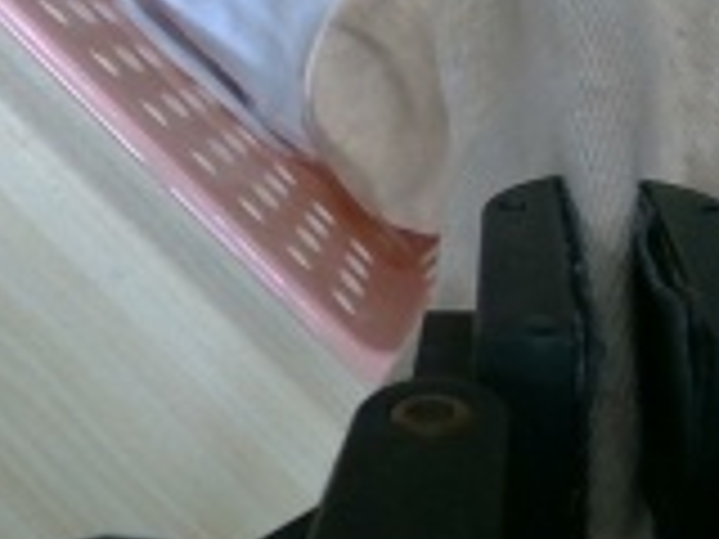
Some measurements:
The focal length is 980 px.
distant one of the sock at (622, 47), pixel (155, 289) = pixel (155, 289)
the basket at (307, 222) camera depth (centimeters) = 26
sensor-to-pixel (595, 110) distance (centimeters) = 11
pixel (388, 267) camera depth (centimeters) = 27
